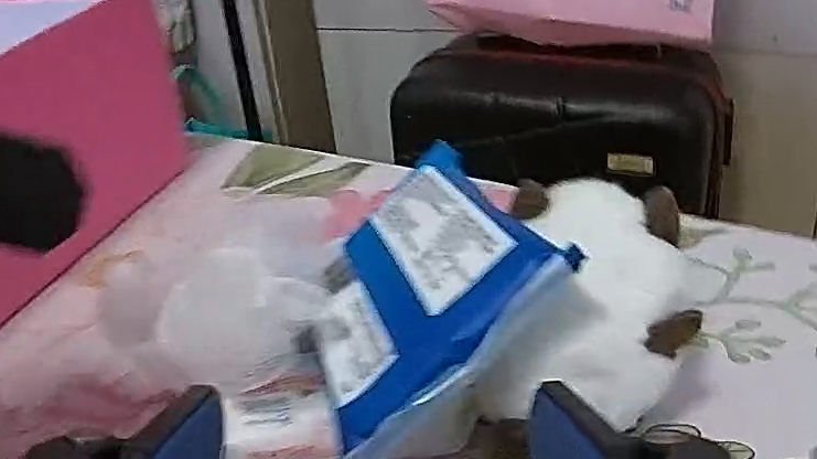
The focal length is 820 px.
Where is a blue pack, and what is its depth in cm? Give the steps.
Position in the image: (430, 289)
Edge pixels: (341, 440), (493, 207)
Size in pixels = sqrt((493 - 341)^2 + (440 - 207)^2) = 278 px
Actual size ≈ 8.0 cm
Distance from the camera = focal length * actual size / size in pixels = 820 * 8.0 / 278 = 23.6 cm
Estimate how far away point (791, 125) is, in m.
0.925
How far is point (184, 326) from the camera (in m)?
0.247
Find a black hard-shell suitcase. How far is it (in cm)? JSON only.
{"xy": [638, 119], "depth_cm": 77.8}
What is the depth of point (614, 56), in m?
0.857
